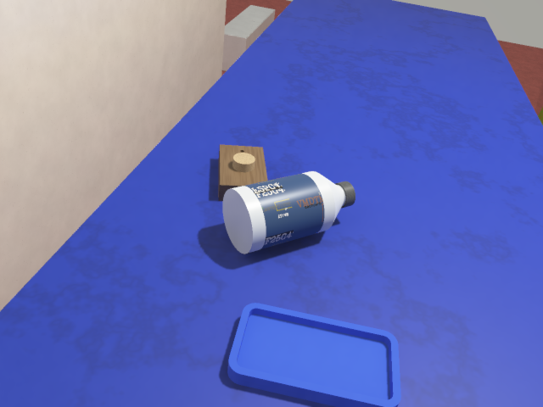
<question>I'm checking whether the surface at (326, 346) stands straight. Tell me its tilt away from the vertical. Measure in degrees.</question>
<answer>90</answer>
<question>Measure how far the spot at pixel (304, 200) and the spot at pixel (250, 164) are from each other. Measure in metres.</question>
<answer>0.120</answer>
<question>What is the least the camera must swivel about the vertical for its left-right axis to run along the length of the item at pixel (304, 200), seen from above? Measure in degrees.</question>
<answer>30</answer>
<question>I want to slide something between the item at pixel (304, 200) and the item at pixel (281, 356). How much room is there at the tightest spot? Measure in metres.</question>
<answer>0.063</answer>
